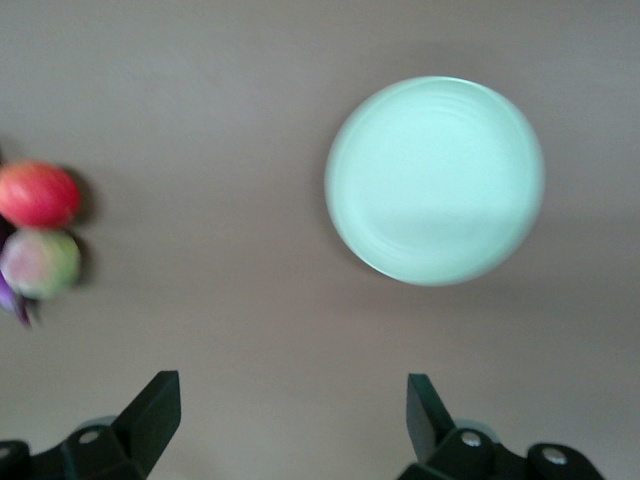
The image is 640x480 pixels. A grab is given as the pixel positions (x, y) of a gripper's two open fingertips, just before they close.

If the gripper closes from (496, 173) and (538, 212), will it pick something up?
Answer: No

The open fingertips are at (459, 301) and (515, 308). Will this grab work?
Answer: No

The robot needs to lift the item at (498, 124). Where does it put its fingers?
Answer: [[487, 190], [547, 196]]

